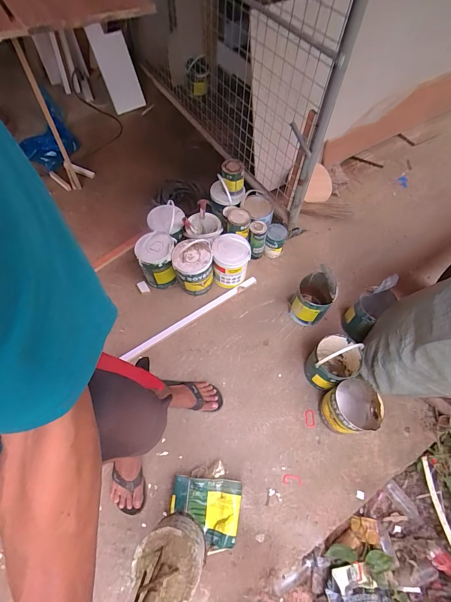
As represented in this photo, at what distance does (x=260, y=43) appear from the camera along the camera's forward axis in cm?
109.8

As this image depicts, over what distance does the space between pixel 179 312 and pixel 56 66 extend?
1.898 m

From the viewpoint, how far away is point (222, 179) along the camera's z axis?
1406 mm

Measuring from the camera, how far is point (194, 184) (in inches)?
63.84

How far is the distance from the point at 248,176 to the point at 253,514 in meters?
1.451

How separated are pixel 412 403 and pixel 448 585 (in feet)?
1.962

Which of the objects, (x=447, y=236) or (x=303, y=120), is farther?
(x=447, y=236)

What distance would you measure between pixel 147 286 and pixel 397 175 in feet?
5.042

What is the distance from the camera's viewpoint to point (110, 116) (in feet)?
6.440

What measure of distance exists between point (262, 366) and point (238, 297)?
13.60 inches

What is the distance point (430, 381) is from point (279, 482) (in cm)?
61.3

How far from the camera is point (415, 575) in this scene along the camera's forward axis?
1035 mm

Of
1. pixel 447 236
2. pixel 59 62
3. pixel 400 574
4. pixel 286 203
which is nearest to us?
pixel 400 574

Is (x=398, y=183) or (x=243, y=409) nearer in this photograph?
(x=243, y=409)

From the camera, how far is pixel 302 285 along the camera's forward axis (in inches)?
51.91

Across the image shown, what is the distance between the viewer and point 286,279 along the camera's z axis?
1495 mm

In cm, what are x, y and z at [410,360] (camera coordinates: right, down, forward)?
(58.8, 18.9, 95.4)

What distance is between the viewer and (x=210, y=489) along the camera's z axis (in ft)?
3.311

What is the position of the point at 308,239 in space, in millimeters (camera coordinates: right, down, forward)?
(441, -326, 1597)

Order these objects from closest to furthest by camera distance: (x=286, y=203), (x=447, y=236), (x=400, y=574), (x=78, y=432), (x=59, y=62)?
(x=78, y=432), (x=400, y=574), (x=286, y=203), (x=447, y=236), (x=59, y=62)

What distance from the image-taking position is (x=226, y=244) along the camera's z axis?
1307mm

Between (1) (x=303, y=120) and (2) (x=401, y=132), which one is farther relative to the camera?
(2) (x=401, y=132)

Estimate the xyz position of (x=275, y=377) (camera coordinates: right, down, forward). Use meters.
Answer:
(0.208, 0.320, 1.260)
